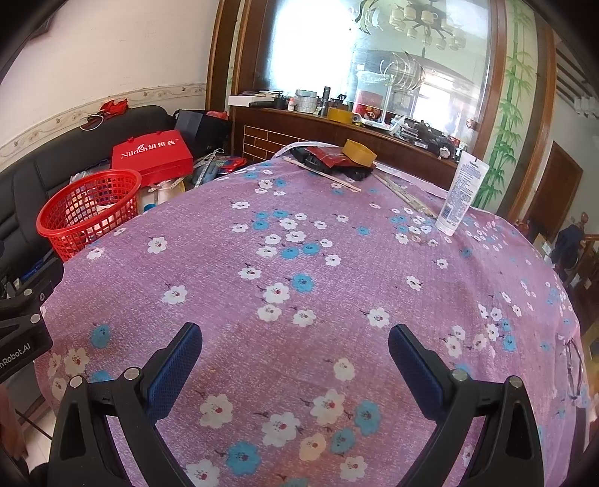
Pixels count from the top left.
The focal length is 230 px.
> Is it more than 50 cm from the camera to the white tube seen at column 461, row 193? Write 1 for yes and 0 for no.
0
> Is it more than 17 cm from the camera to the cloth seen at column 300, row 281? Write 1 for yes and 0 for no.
1
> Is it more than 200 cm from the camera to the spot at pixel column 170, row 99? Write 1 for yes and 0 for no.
0
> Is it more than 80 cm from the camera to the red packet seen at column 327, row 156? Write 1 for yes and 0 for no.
0
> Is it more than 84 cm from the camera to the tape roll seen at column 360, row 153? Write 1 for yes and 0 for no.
0
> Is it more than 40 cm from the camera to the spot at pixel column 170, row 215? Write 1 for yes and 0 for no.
0
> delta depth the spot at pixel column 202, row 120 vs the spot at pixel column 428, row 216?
about 52.0 cm
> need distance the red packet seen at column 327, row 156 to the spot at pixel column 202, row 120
about 86.8 cm
